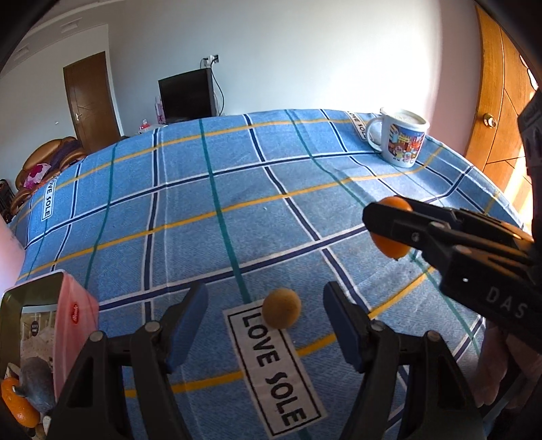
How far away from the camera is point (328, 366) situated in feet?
0.352

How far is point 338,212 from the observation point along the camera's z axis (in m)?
0.212

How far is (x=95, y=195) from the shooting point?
0.755ft

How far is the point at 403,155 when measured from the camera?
29.4cm

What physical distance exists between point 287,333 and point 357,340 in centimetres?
6.7

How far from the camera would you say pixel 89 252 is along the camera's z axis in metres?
0.174

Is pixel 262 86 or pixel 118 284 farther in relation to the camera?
pixel 262 86

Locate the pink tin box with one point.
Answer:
[72,325]

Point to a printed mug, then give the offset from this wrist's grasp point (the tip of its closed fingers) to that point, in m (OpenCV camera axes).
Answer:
(401, 138), offset (0.233, -0.194, 0.142)

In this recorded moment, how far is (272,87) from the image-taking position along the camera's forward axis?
1086mm

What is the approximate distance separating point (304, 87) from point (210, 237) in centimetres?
118.7

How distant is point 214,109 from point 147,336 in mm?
1587

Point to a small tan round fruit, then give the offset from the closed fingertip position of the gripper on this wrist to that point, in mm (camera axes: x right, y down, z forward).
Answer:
(280,307), offset (10, 12, -8)

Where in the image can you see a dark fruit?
(36,380)

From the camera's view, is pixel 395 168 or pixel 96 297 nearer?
pixel 96 297

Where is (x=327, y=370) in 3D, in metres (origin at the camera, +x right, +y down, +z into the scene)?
(0.040, 0.088, 0.105)

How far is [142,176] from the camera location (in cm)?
25.1

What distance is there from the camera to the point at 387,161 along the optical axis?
1.064 ft

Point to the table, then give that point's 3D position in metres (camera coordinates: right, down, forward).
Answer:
[202,203], at (-0.071, -0.032, 0.229)

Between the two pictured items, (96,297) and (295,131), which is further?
(295,131)

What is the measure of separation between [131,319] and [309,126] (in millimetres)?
372

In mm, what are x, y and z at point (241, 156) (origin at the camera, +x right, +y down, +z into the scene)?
(-34, -109, 286)
